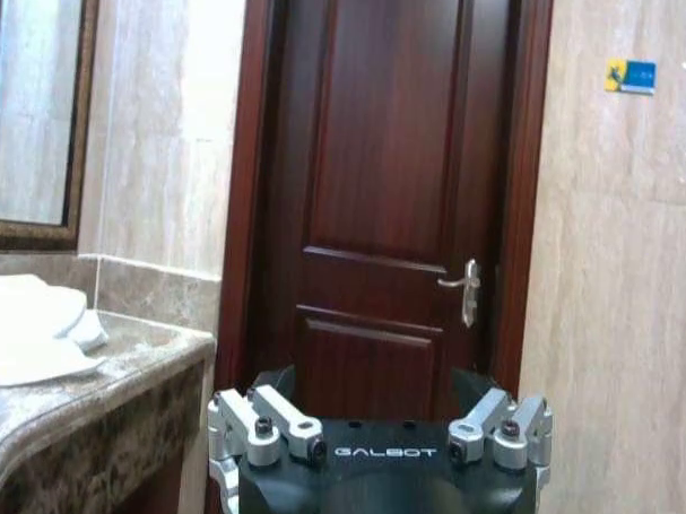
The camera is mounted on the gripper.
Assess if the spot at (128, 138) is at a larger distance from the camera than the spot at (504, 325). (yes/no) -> Yes
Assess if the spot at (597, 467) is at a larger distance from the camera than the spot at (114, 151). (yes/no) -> No
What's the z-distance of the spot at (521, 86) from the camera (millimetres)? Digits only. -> 942
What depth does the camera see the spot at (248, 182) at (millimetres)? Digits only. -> 1003
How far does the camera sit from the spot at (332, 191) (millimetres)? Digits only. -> 1084
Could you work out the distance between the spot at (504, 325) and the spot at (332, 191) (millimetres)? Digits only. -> 542
